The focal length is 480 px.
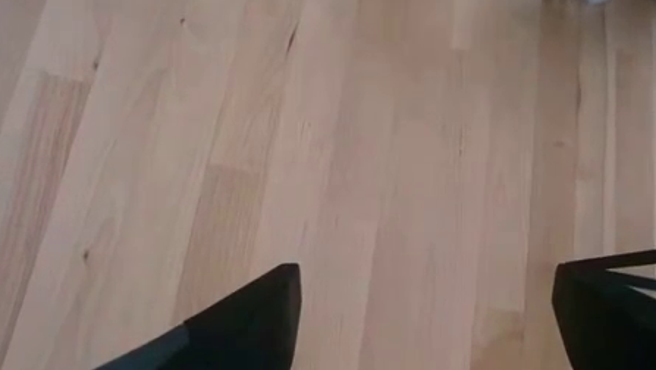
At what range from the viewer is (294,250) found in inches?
14.76

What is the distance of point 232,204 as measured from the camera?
1.235 feet

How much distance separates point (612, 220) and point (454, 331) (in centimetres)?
20.0

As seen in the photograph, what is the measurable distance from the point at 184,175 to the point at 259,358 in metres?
0.307

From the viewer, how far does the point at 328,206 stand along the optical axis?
1.277ft

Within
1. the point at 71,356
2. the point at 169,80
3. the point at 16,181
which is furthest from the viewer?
the point at 169,80

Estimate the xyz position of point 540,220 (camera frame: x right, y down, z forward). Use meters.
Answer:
(0.196, 0.033, 0.419)

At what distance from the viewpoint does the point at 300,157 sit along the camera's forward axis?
39.6 cm

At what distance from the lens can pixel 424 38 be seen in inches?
17.66

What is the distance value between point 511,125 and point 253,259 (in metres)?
0.267

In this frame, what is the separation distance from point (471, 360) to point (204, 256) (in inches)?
8.98

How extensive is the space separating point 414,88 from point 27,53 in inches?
12.04

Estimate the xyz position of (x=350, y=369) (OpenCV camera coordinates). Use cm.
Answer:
(1.7, 14.1, 35.7)

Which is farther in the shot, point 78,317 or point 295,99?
point 295,99

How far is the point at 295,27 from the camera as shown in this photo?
0.428 meters

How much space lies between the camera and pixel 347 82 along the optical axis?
1.383 feet

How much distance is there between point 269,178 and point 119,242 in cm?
11.7

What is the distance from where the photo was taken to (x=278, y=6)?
43.0 centimetres

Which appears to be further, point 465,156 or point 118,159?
point 465,156

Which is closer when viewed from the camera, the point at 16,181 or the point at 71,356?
the point at 71,356

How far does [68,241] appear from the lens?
0.351 m

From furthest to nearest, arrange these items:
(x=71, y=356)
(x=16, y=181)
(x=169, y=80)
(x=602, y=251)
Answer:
(x=602, y=251)
(x=169, y=80)
(x=16, y=181)
(x=71, y=356)

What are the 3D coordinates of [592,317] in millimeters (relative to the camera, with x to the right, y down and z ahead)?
(50, 25, 84)
